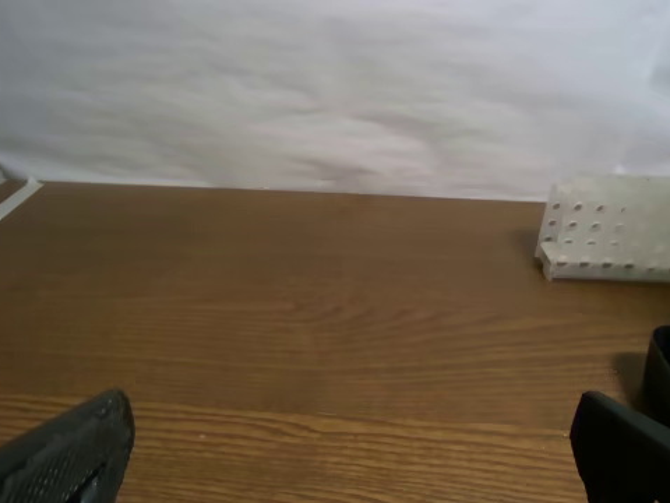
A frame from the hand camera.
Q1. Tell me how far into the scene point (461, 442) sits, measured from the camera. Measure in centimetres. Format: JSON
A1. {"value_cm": 29.0}

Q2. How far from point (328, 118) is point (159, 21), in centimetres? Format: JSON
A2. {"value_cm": 23.5}

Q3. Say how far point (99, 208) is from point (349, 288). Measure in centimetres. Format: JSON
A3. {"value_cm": 36.9}

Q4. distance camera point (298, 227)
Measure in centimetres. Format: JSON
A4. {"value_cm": 55.0}

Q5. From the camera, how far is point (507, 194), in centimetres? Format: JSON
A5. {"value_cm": 61.6}

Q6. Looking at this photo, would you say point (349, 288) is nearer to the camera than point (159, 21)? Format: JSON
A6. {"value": true}

